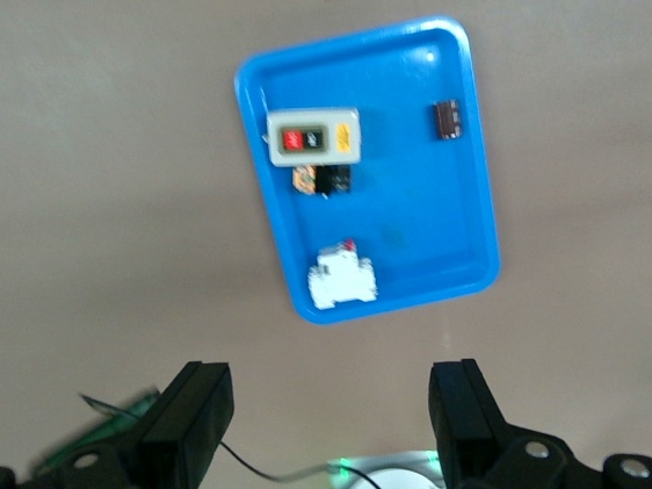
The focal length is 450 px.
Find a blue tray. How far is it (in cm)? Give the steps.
Pixel: (417, 210)
Edge pixels: (345, 36), (405, 307)
Size in the image = sqrt((405 - 345)**2 + (307 - 36)**2) = 278 px
Physical size ~ 33.0 cm
Distance = focal length * physical size / size in the image = 450 * 33.0 / 278 = 53.4 cm
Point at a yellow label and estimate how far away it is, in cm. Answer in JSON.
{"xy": [341, 131], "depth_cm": 48.8}
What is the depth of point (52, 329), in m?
0.594
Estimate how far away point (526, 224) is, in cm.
58.1
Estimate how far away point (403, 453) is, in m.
0.669
